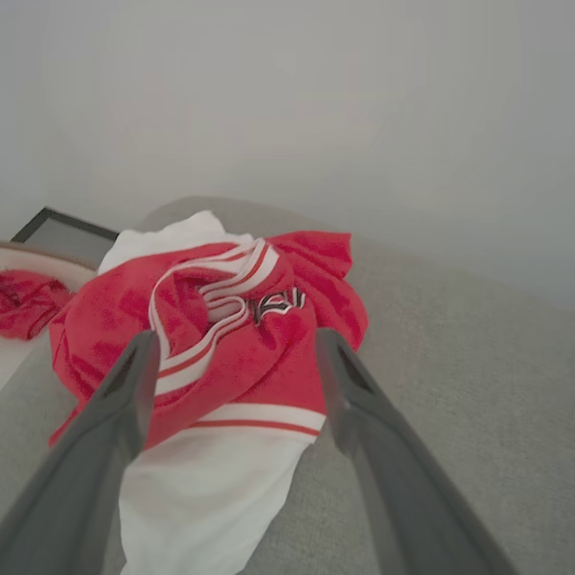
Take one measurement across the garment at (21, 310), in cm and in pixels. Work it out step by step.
Actual span ≈ 10.4 cm
Opposite edges: (17, 338), (27, 270)
Span in pixels = sqrt((27 - 17)^2 + (338 - 270)^2) = 69 px
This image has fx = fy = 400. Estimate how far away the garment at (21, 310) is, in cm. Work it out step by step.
Depth = focal length * actual span / span in pixels = 400 * 10.4 / 69 = 60.3 cm
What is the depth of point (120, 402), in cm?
8.0
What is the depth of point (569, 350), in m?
0.31
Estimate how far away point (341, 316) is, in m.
0.28
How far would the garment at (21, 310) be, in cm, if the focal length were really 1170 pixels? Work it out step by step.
Depth = focal length * actual span / span in pixels = 1170 * 10.4 / 69 = 176.3 cm
